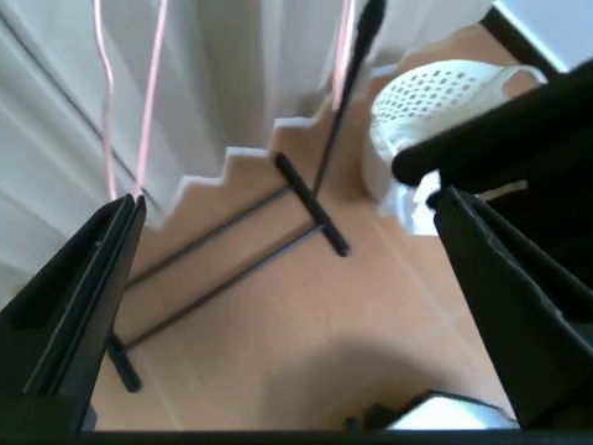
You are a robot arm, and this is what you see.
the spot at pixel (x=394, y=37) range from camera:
50.7 in
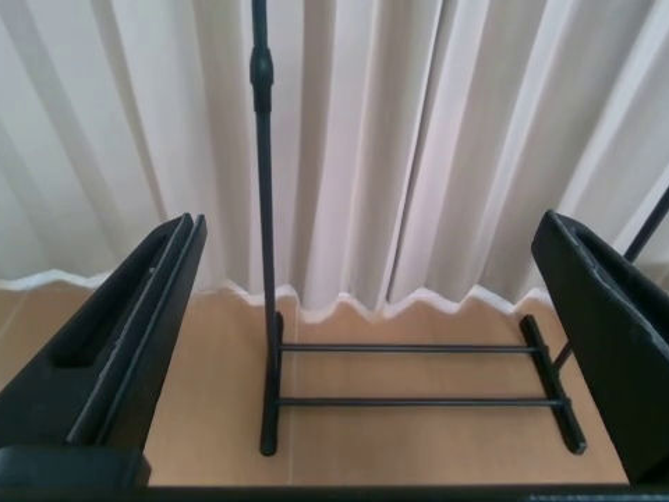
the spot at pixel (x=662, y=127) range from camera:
40.5 in
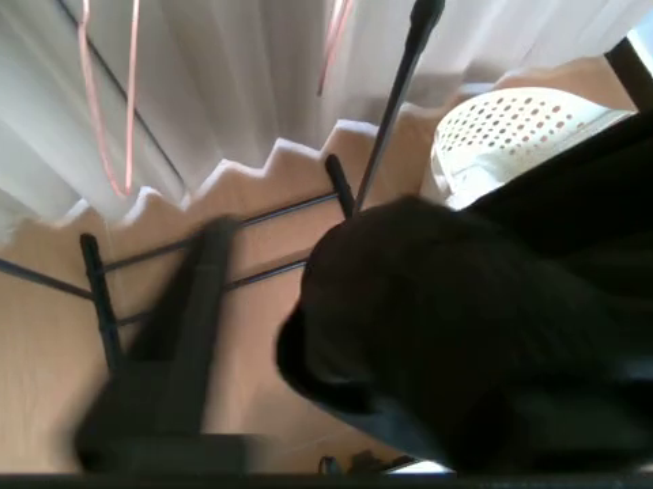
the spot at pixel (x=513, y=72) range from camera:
54.8 in
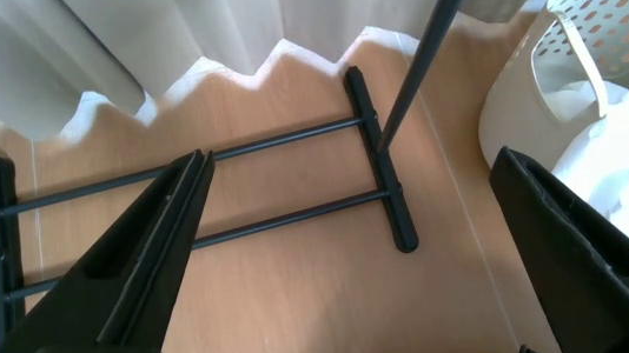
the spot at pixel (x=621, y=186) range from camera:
17.2 in
